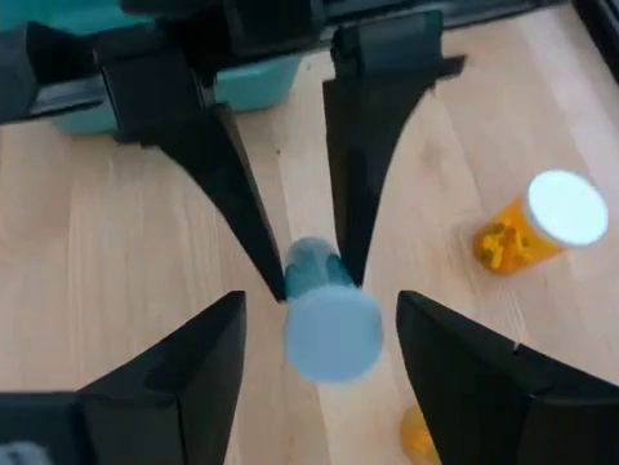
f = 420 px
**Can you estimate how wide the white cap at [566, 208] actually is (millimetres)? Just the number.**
46

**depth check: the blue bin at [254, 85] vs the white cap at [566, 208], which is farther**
blue bin

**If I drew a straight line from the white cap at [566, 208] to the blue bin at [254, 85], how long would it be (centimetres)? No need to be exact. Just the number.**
20

